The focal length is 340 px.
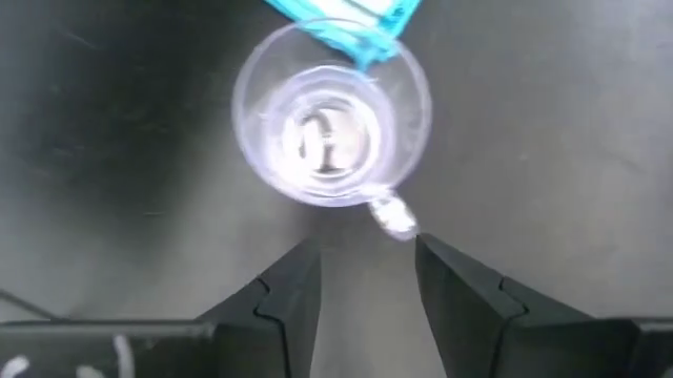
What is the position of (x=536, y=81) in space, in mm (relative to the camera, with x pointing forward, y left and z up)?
(217, -127, 72)

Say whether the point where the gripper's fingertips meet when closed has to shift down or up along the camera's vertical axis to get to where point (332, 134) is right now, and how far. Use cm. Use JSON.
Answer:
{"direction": "up", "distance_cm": 5.4}

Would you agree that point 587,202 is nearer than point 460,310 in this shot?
No

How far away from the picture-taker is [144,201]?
0.682ft

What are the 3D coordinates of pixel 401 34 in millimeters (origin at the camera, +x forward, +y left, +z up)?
(214, -39, 100)

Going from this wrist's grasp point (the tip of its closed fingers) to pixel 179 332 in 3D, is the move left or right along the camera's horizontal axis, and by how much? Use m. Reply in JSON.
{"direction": "left", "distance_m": 0.027}

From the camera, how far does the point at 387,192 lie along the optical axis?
212 millimetres

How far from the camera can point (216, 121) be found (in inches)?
8.26

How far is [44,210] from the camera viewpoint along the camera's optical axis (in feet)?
0.673

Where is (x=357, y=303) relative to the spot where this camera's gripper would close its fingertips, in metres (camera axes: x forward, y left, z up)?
(0.104, -0.001, -0.051)

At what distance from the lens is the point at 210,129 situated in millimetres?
210

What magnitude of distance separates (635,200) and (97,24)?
35.8 cm

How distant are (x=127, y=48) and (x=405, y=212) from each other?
0.199 metres

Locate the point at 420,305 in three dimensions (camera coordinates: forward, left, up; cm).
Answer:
(21.5, -5.1, -7.1)

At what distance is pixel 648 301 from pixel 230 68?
11.99 inches

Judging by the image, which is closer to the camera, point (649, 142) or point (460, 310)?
point (460, 310)

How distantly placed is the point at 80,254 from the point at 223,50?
15.3 cm

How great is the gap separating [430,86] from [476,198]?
0.077m

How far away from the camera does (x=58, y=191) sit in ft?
0.675

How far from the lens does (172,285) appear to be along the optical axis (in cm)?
20.9

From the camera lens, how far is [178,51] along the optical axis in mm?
209

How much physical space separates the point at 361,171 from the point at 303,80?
0.065 m

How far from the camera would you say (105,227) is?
0.678ft

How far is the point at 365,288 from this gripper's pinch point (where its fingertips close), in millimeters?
112
